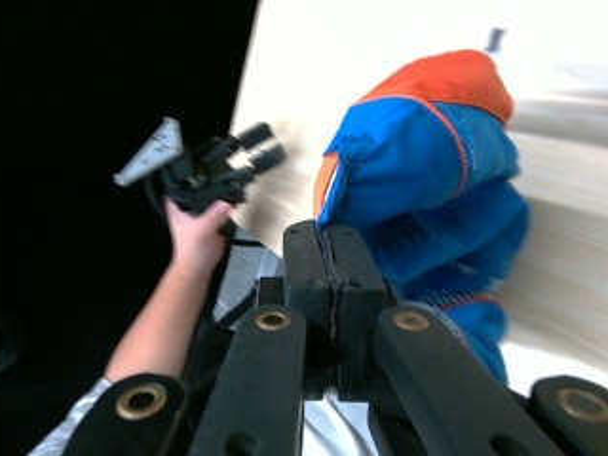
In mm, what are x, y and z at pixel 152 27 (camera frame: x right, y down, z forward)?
(-409, -542, 1089)

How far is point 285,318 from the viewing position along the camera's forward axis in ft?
0.236

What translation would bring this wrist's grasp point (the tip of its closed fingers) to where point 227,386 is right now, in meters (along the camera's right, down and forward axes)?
(-0.013, 0.015, -0.057)

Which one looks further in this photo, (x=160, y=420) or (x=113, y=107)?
(x=113, y=107)

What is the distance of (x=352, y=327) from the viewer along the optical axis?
8.3cm

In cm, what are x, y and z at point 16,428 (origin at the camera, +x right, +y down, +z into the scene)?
(-86.0, 60.0, 118.0)

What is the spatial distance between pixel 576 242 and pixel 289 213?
1.003ft

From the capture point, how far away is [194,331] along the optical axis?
21.44 inches

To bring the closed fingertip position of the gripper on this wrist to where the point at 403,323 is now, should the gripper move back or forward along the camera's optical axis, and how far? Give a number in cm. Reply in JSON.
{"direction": "back", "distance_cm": 4.1}

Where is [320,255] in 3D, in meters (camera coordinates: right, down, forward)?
(0.004, 0.006, 0.096)

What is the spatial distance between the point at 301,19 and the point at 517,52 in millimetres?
298

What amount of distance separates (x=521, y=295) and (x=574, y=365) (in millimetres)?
49

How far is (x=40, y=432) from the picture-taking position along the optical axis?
1225mm

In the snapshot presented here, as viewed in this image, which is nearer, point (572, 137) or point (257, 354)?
point (257, 354)

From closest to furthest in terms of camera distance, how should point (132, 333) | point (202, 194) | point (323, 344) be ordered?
1. point (323, 344)
2. point (202, 194)
3. point (132, 333)

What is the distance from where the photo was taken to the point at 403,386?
6.2 cm

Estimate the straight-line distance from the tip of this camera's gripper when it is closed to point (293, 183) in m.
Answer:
0.394

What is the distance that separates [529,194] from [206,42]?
1.122 meters

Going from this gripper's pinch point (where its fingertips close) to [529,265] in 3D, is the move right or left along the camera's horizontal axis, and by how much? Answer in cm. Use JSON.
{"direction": "right", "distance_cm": 14.5}

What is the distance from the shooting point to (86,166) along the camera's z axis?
1142mm

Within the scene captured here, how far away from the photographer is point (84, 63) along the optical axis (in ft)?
3.409

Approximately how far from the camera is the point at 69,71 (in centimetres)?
102.8

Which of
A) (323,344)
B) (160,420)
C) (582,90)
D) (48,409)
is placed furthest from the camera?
(48,409)

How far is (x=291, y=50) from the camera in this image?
20.55 inches

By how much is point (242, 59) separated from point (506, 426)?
133.6 centimetres

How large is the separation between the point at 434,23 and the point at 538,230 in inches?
7.65

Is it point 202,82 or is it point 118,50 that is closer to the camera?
point 118,50
